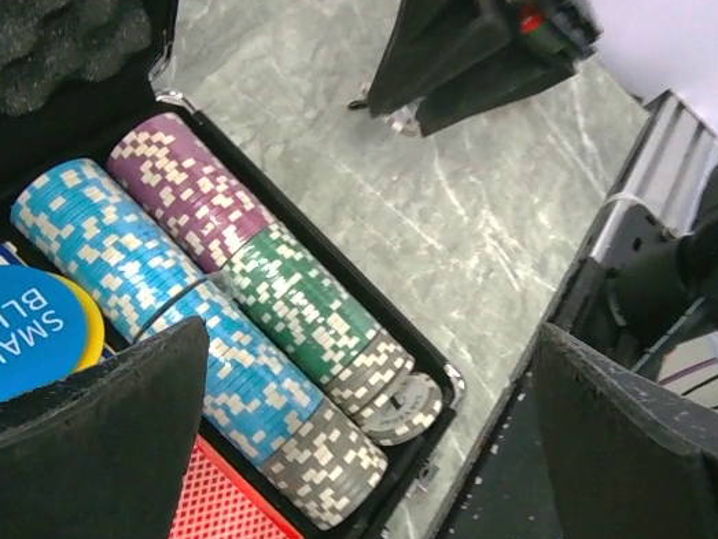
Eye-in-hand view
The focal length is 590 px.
Estimate depth: the point at (567, 266). Give it in centimeters. Number only. 40.7
How far are the point at (512, 228) and the point at (129, 197) from each other? Give it in centimeters. Number only. 24.8
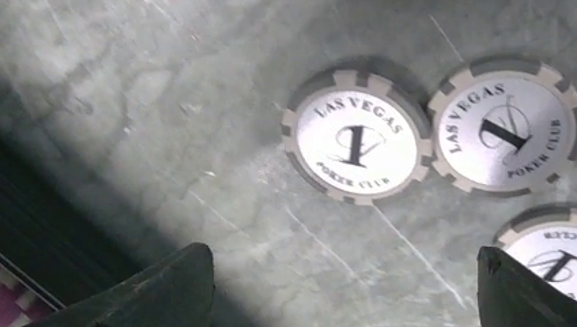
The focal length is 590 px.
Estimate depth: the point at (290, 311). Give it in centimeters. Number only. 20.4
How far are the point at (180, 53) and the point at (142, 203) from each other? Give it in centimeters. Number only. 5.6
